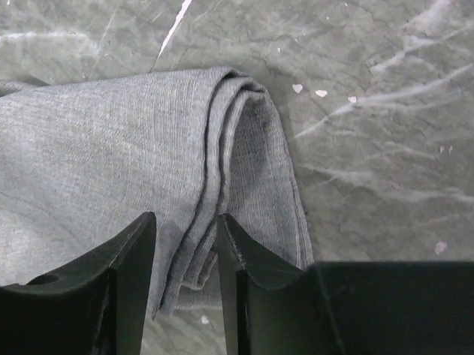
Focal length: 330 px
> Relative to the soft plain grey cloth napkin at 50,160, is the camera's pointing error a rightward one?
Yes
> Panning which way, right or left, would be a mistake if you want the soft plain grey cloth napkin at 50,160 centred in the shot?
Right
